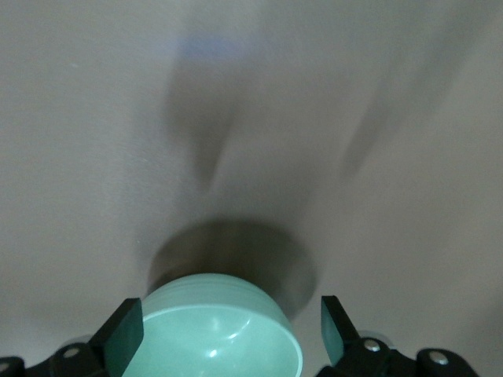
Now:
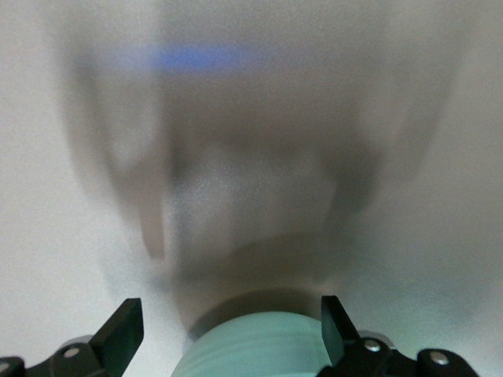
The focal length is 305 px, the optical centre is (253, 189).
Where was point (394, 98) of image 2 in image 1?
[349, 133]
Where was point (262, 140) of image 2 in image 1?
[258, 137]
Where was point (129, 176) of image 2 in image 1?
[157, 139]
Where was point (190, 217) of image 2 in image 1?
[190, 183]
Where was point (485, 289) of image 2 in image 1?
[392, 299]
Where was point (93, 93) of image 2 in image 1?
[156, 74]
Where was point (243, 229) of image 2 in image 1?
[226, 202]
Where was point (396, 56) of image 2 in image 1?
[355, 106]
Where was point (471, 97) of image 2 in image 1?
[397, 146]
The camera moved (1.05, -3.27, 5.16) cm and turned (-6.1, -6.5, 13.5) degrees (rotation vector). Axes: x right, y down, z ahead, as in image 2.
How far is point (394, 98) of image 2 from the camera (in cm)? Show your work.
In image 1: (349, 133)
Lens distortion: small
Corrected for the turn = (349, 133) rotated by (6.1, 6.5, -13.5) degrees = (371, 69)
Disparity in y = 69 - 98 = -29 px
Pixels from centre = 69 - 189 = -120 px
Depth = (focal length · move down - pixels from centre · move ahead) / disparity = (305 · (-3.27) - (-120) · 5.16) / (-29) = (-997.35 - (-619.2)) / (-29) = -378.15 / (-29) = 13.0 cm
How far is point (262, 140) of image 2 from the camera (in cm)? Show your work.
In image 1: (258, 137)
Lens distortion: small
Corrected for the turn = (258, 137) rotated by (6.1, 6.5, -13.5) degrees = (276, 99)
Disparity in y = 99 - 140 = -41 px
Pixels from centre = 99 - 189 = -90 px
Depth = (focal length · move down - pixels from centre · move ahead) / disparity = (305 · (-3.27) - (-90) · 5.16) / (-41) = (-997.35 - (-464.4)) / (-41) = -532.95 / (-41) = 13.0 cm
